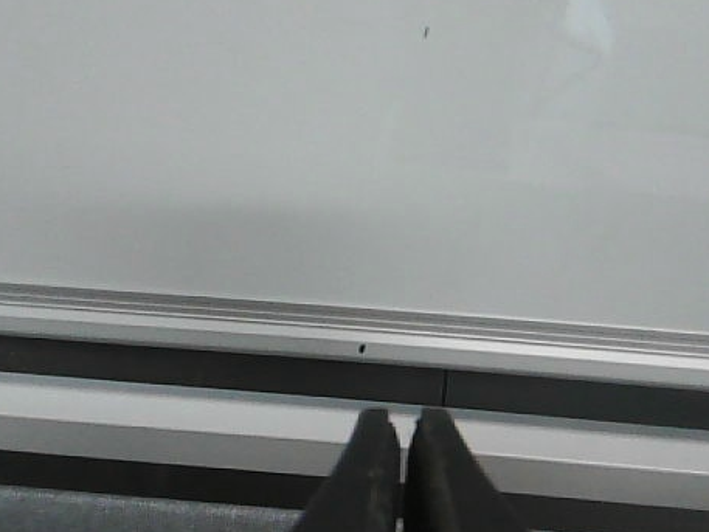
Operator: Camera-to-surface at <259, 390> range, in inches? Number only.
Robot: 11.4
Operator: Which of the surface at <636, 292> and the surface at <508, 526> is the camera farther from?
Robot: surface at <636, 292>
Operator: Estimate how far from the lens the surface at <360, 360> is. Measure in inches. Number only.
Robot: 10.4
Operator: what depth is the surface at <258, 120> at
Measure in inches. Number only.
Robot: 8.7
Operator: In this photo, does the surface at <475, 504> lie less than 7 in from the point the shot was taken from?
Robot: Yes.
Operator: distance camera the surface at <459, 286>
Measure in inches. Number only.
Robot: 9.5
